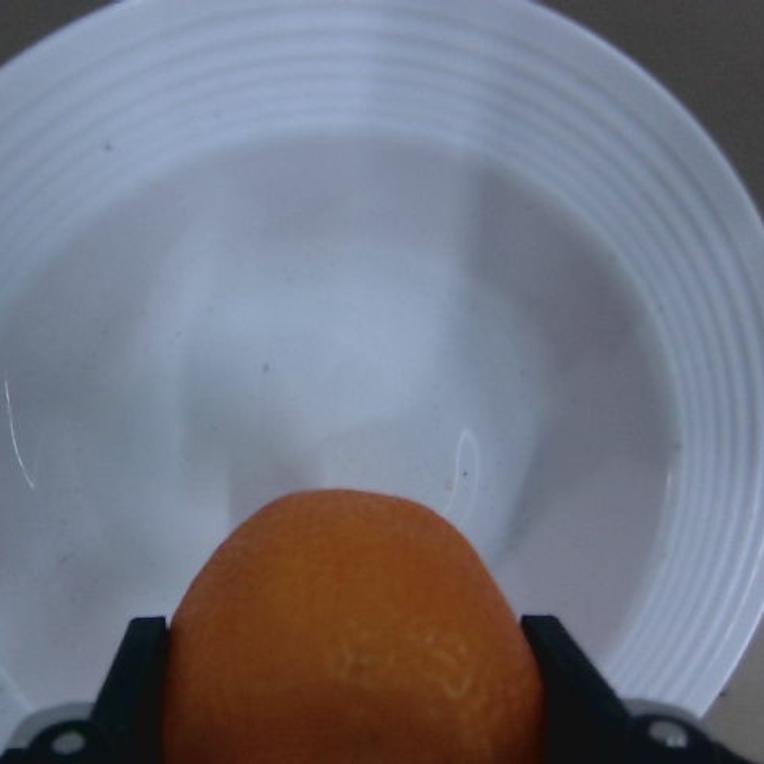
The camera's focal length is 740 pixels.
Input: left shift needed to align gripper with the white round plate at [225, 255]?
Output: Yep
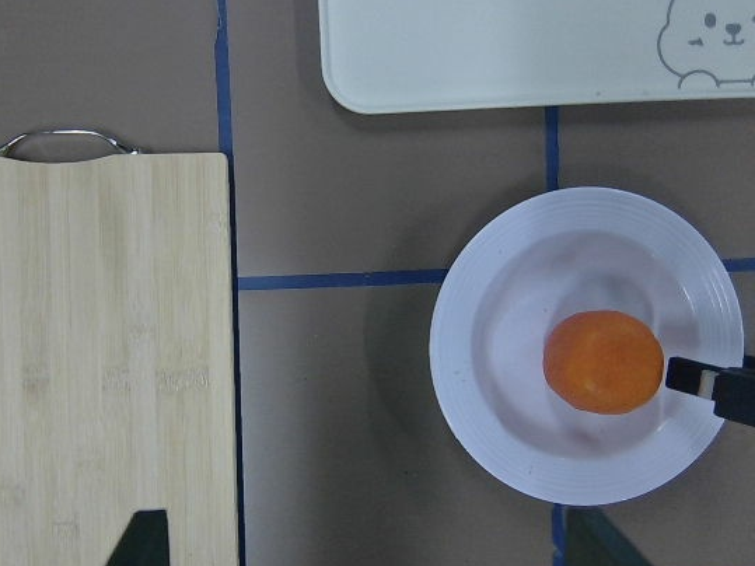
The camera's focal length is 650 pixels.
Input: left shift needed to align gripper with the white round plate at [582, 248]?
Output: Nope
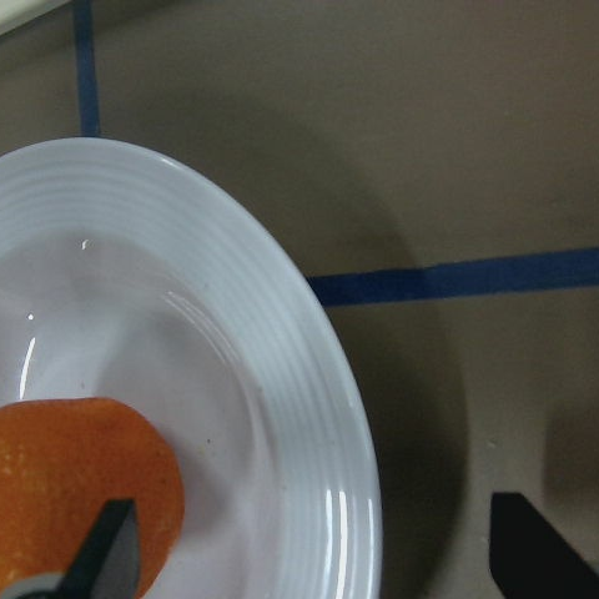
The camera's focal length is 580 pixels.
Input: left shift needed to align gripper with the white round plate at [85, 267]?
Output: Yep
